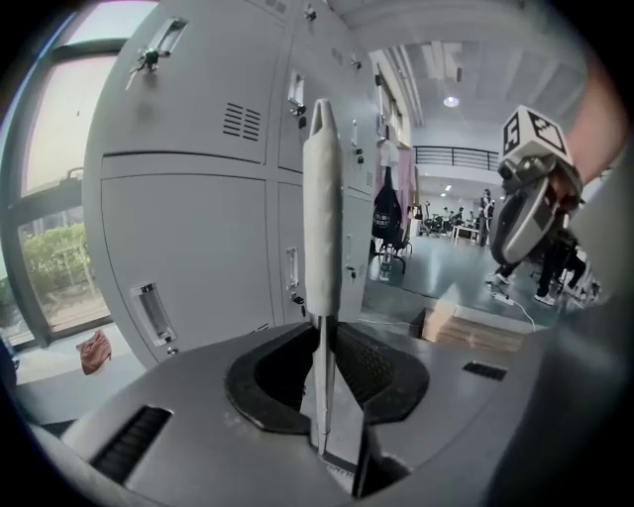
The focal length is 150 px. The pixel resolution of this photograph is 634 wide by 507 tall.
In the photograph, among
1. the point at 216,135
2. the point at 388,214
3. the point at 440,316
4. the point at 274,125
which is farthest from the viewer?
the point at 388,214

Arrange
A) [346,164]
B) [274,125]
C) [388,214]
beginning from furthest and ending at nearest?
[388,214], [346,164], [274,125]

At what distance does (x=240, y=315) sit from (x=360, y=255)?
18.89 inches

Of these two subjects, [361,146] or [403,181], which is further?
[403,181]

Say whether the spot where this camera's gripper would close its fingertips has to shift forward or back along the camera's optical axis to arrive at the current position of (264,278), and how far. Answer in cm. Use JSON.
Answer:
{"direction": "forward", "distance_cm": 20.6}

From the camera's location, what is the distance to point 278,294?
14.01 inches

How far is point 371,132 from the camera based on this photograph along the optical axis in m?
0.462

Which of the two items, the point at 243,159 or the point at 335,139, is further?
the point at 243,159

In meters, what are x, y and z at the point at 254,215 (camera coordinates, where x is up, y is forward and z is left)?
(0.071, 0.264, 0.124)

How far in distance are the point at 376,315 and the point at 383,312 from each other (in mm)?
61

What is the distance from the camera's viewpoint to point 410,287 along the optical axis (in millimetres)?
993

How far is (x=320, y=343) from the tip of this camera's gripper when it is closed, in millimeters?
21

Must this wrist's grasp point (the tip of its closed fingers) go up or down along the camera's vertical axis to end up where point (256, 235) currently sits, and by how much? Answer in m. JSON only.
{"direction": "up", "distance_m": 0.089}

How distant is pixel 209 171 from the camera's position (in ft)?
0.615

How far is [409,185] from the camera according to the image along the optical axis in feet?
3.911

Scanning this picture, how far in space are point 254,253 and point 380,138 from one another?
141.8 centimetres

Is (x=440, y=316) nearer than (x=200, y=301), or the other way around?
(x=200, y=301)

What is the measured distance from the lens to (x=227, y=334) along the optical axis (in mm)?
290

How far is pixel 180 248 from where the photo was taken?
0.189 m

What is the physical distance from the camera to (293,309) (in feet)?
1.337

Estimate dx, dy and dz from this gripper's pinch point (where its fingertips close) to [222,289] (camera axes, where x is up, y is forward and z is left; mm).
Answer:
(-18, 146, 197)

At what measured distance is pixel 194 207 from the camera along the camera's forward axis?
0.189m

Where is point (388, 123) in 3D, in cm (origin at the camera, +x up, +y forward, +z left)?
(113.0, 98.7, -59.7)

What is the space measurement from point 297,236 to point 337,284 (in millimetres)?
276

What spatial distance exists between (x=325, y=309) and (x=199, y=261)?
24.6 cm

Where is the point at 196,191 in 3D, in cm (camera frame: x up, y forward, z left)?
(9.6, 18.4, 19.2)

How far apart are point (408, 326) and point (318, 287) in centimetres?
120.5
